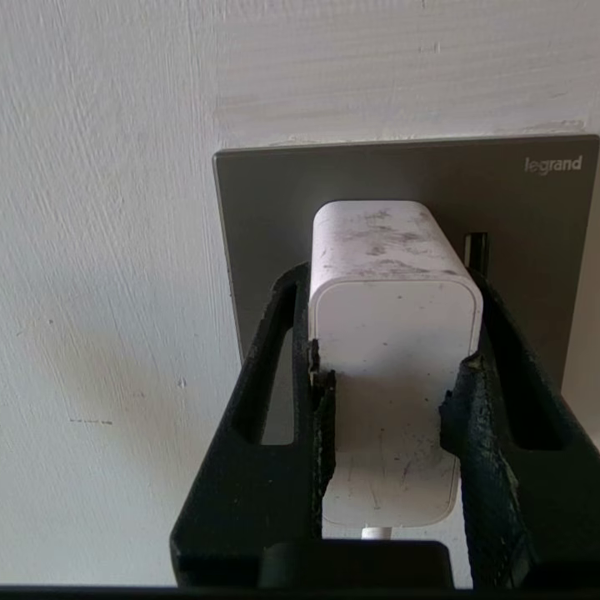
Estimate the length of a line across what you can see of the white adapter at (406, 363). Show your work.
True size: about 2.7 cm
Edges: (319, 363), (460, 363)
Size in pixels = 460 - 319 = 141 px
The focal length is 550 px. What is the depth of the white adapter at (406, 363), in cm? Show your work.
Depth = focal length * true size / size in pixels = 550 * 2.7 / 141 = 10.5 cm
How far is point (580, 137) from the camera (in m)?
0.13
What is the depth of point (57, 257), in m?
0.15
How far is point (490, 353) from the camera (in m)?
0.10
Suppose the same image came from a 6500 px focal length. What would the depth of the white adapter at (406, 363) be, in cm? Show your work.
Depth = focal length * true size / size in pixels = 6500 * 2.7 / 141 = 124.5 cm
